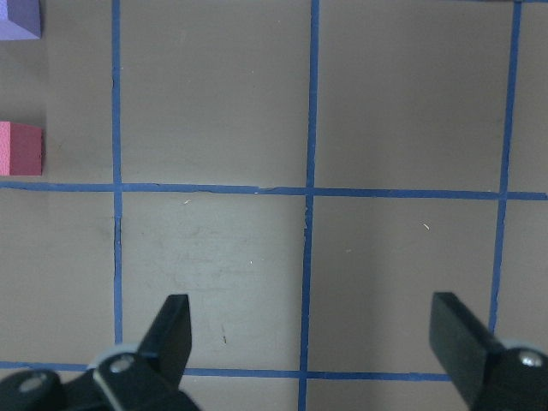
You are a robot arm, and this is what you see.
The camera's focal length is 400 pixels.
Q1. Quick one: lateral offset from the jaws to the pinkish-red block? Answer in a sentence.
A1. The horizontal offset in the image from the tool tip to the pinkish-red block is 0.318 meters to the left.

Q2. Am I supposed to move up or down in my camera frame to point at the pinkish-red block? Answer in a sentence.
A2. In the camera picture, the jaws need to travel toward the pinkish-red block by going up.

Q3. Looking down the gripper's axis, how far ahead of the tips is the pinkish-red block? Answer in a sentence.
A3. The gripper's remaining advance to be level with the pinkish-red block is 0.308 meters.

